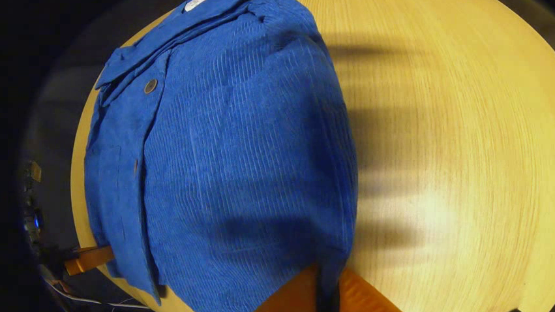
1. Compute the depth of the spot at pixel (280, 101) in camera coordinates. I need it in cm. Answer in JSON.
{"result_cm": 15}
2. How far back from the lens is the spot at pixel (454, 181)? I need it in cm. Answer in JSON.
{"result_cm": 10}
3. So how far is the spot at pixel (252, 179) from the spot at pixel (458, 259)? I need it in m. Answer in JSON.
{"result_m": 0.17}
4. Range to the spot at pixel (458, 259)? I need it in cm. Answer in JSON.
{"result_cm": 9}
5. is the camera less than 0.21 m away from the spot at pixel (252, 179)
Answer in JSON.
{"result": true}
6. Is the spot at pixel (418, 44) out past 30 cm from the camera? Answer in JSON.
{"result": false}
